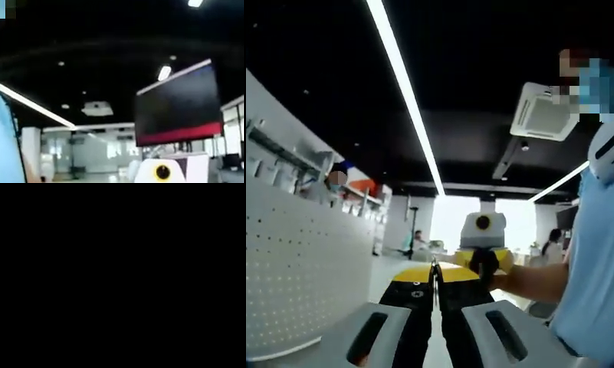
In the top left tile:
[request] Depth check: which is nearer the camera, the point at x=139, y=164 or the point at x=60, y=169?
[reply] the point at x=139, y=164
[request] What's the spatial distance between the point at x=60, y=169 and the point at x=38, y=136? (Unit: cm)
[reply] 151 cm
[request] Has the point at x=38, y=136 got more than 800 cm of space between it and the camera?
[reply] no
